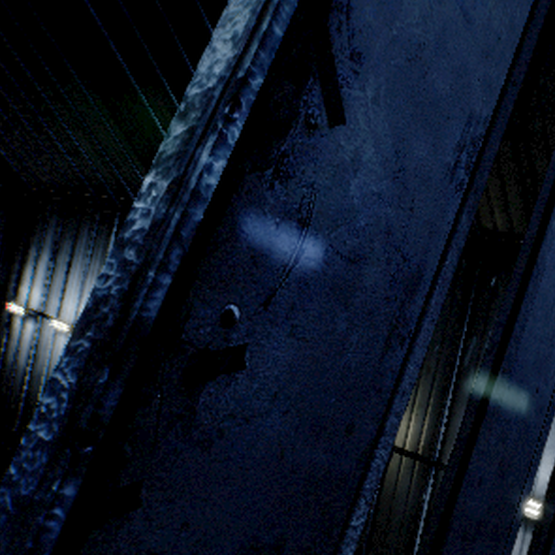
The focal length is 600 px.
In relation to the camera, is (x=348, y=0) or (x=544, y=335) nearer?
(x=348, y=0)

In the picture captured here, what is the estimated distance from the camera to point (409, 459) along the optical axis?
44.5 ft

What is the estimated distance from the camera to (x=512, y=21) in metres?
2.39

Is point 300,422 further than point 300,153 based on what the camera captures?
Yes

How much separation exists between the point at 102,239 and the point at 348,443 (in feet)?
80.8

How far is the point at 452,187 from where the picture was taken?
2256 millimetres

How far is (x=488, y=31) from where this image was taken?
228 centimetres

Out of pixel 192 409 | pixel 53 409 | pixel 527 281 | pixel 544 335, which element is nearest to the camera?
pixel 53 409

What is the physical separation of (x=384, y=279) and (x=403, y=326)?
0.73ft

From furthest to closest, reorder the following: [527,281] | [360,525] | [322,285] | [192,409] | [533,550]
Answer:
[533,550]
[527,281]
[360,525]
[322,285]
[192,409]

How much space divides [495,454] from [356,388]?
1.25m

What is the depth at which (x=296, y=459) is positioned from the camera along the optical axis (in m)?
1.88

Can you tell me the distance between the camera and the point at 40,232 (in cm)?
2965

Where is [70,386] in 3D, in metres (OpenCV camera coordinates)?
(-0.45, 0.25, 1.46)

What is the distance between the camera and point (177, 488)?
5.27 feet

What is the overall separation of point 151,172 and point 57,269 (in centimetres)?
2765

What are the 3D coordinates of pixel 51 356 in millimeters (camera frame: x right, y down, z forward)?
(-8903, 3397, 27009)

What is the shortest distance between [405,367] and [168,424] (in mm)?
970

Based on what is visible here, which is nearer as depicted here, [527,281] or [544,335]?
[527,281]

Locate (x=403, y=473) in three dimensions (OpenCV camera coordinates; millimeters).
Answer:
(2969, 4648, 13620)

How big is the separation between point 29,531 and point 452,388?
500 inches

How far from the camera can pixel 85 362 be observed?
1.46m

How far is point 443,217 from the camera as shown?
2.24m
